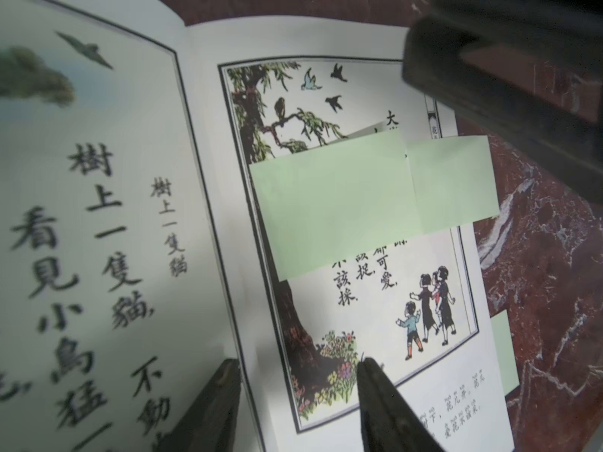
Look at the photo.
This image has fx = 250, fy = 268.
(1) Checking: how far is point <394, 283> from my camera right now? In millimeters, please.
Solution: About 146 mm
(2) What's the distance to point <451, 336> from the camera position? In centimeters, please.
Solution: About 16.4 cm
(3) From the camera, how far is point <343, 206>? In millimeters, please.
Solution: About 135 mm
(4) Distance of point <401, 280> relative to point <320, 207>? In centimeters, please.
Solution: About 6.4 cm
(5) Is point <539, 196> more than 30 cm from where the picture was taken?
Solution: No
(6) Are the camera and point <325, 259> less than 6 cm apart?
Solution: No
